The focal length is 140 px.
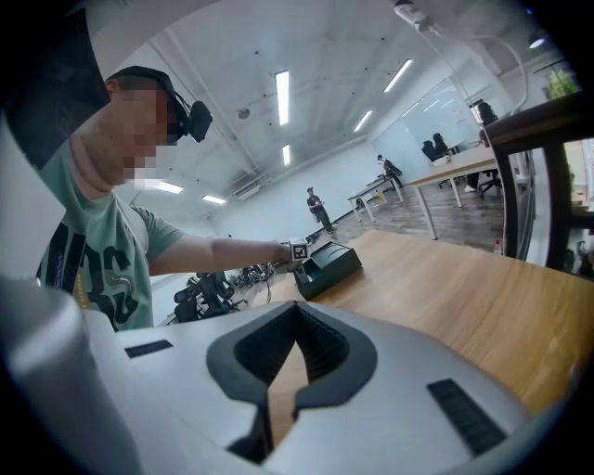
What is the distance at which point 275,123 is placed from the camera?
10.703 feet

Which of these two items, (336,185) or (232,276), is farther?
(336,185)

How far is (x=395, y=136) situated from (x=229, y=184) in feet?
21.317

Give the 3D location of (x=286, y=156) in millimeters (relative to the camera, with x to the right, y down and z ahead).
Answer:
(-362, -2434, 3945)

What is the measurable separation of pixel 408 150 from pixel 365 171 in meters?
1.911

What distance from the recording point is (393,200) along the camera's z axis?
373.9 cm

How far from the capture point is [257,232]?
17.807 ft

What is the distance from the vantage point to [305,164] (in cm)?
516.0

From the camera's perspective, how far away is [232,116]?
225.0 cm

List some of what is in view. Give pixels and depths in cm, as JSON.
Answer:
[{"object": "box", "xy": [328, 268], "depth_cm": 49.2}]

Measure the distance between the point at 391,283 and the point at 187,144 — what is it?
141.99 inches

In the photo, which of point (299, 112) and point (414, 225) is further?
point (299, 112)

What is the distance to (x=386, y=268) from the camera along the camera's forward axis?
1.335 ft

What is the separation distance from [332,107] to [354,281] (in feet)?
18.024

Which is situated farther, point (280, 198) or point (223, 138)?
point (280, 198)

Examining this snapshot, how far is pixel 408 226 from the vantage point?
1.952 m

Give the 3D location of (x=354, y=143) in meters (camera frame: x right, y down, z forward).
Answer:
(2.392, -3.948, 5.108)

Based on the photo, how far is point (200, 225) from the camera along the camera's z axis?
4.744m
